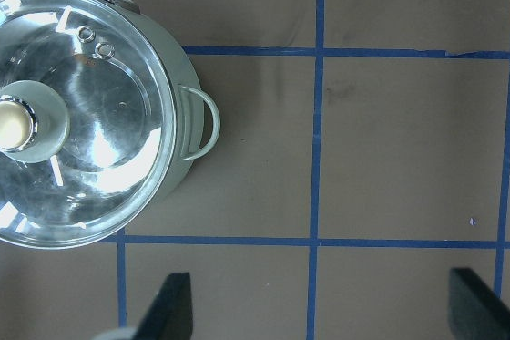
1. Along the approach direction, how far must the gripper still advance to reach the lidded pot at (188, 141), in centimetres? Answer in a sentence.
The forward offset of the lidded pot at (188, 141) from the gripper's fingertips along the tool axis is 28.0 cm.
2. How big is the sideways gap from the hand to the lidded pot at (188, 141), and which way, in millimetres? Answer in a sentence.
The TCP must translate sideways to align with the lidded pot at (188, 141), by 113 mm left.
